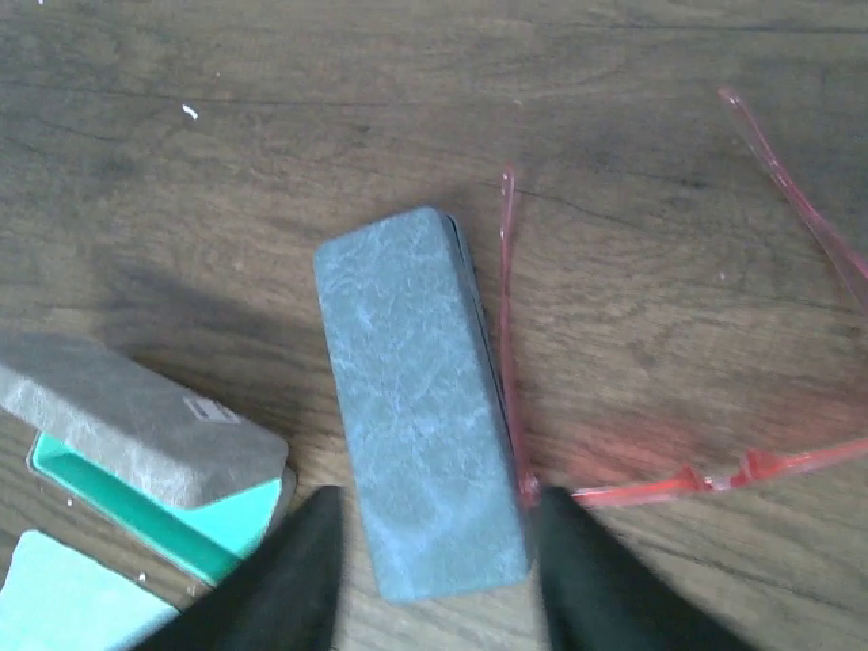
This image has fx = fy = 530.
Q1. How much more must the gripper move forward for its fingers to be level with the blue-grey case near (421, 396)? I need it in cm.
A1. 11.6

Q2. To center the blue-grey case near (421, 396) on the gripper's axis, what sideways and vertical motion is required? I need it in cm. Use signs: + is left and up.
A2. (0.7, -4.9)

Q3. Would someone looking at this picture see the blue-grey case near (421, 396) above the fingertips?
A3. yes

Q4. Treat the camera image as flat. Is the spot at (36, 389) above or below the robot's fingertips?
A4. above

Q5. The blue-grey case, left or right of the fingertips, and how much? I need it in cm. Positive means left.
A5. 0.7

